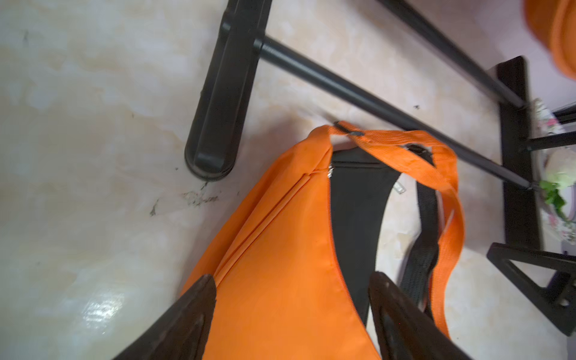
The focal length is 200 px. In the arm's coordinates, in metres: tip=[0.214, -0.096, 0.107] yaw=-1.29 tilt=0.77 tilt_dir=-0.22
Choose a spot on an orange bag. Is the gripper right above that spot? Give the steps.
Orange bag: pixel (285, 313)
Where the gripper would land: (256, 260)
Offset right in the picture ≈ 0.028 m
Offset up in the picture ≈ -0.043 m
Picture right, in the arm's axes = (cos(yaw), sin(yaw)) = (cos(-1.29), sin(-1.29)) = (0.277, -0.961)
Picture up, in the arm's axes = (-sin(yaw), cos(yaw)) = (0.961, 0.277)
Move = offset right × picture right + offset up × picture up = 0.028 × (0.277, -0.961) + (-0.043) × (0.961, 0.277) = (-0.034, -0.039) m
New position = tip + move = (0.214, -0.096) + (-0.034, -0.039) = (0.180, -0.135) m
Length of the move = √((-0.034)² + (-0.039)²) = 0.052 m
Lined up (within 0.02 m)? 0.052 ≥ 0.02, so no
